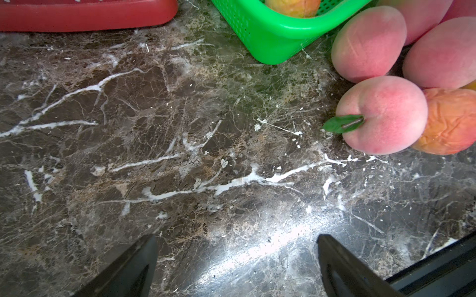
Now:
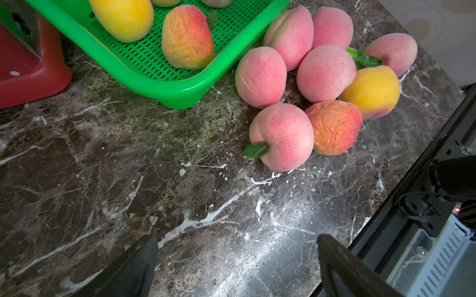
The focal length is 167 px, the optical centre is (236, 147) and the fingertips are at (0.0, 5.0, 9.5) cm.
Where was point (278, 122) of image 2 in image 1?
[391, 93]
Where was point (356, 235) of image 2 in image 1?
[433, 253]
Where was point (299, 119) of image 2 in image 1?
[418, 96]
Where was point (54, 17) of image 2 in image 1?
out of view
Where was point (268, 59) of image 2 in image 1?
[391, 20]
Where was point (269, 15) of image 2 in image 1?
out of view
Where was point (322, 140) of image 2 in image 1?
[428, 132]
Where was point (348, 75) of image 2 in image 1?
out of view
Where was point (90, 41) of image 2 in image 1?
out of view
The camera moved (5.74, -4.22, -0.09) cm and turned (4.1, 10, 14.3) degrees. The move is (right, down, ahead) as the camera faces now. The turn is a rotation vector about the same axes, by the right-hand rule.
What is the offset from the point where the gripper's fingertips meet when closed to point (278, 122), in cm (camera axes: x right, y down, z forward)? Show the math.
Match in image 1: (391, 93)
Lens distortion: small
With the camera's turn undone = (391, 93) rotated by (-4.1, -10, -14.3) degrees = (328, 84)
Disparity in x = 328 - 278 = 50 px
Pixels from centre = 328 - 236 = 92 px
Depth = (focal length * move right - pixels from centre * move ahead) / disparity = (167 * 5.74 - 92 * (-0.09)) / 50 = (958.58 - (-8.28)) / 50 = 966.86 / 50 = 19.3 cm
Right of the camera ≈ 4.9 cm
Down from the camera ≈ -2.6 cm
From the fingertips = (right, down, depth) - fingertips = (4.9, -2.6, 19.3) - (0.0, 5.0, 9.5) = (4.9, -7.6, 9.8) cm
Between the fingers? no
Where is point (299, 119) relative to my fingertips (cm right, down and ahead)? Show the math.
Match in image 1: (418, 96)
Lens distortion: small
With the camera's turn undone = (418, 96) rotated by (-4.1, -10, -14.3) degrees = (348, 82)
Disparity in x = 348 - 299 = 49 px
Pixels from centre = 348 - 236 = 112 px
Depth = (focal length * move right - pixels from centre * move ahead) / disparity = (167 * 5.74 - 112 * (-0.09)) / 49 = (958.58 - (-10.08)) / 49 = 968.66 / 49 = 19.8 cm
Right of the camera ≈ 7.5 cm
Down from the camera ≈ -3.1 cm
From the fingertips = (right, down, depth) - fingertips = (7.5, -3.1, 19.8) - (0.0, 5.0, 9.5) = (7.5, -8.1, 10.3) cm
Between the fingers? no
